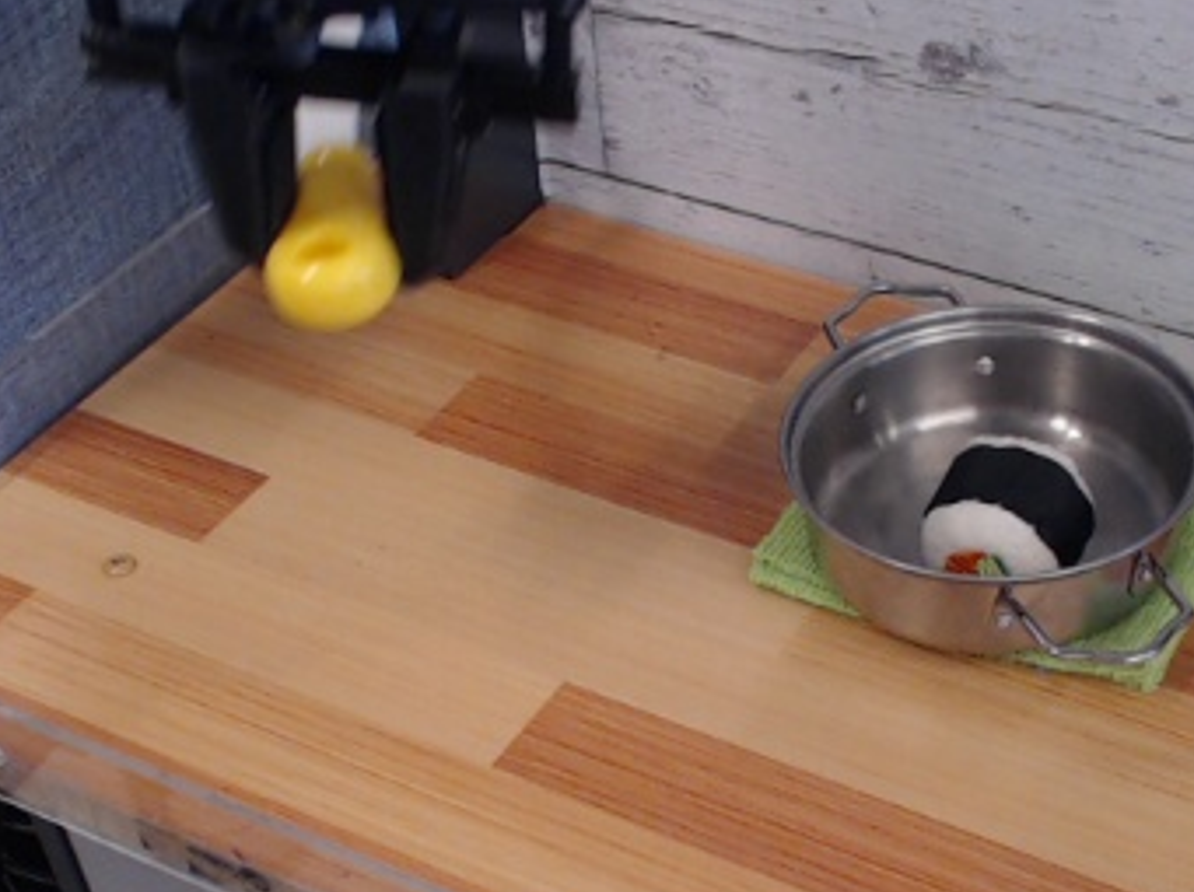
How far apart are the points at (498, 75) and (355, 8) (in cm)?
3.2
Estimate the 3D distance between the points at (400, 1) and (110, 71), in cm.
6.8
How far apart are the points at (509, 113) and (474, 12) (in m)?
0.02
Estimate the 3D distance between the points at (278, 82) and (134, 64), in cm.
3.0
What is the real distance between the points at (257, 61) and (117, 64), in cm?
3.0
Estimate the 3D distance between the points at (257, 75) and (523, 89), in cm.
5.5
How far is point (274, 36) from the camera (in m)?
0.44
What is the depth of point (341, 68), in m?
0.43
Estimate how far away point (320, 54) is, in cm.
43.6
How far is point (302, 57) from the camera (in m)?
0.43
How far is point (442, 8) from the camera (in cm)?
41.9
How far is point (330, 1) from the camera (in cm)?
41.5
